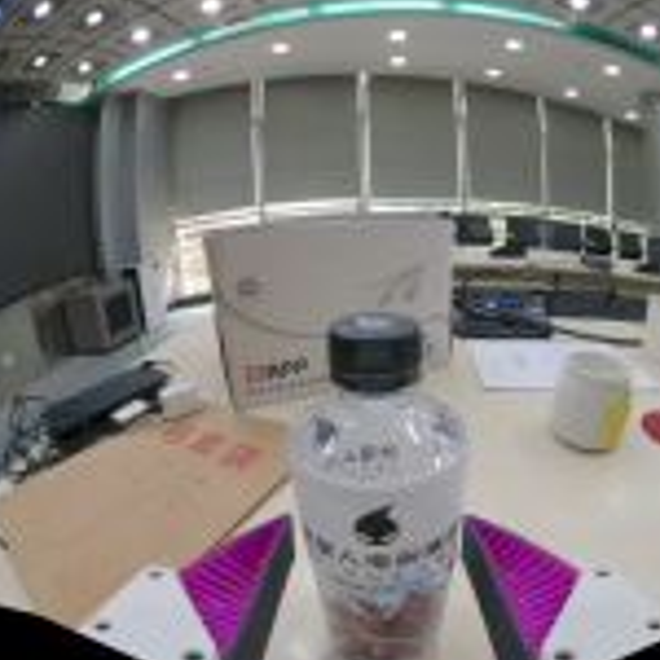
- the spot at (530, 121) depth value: 4.63 m.
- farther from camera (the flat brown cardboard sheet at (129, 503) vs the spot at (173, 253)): The spot at (173, 253).
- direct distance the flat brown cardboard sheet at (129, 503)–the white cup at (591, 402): 0.46 m.
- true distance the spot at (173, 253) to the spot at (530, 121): 5.49 m.
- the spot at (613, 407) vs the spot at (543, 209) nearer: The spot at (613, 407).
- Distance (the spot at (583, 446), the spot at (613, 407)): 0.05 m.
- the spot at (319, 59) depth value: 3.84 m.
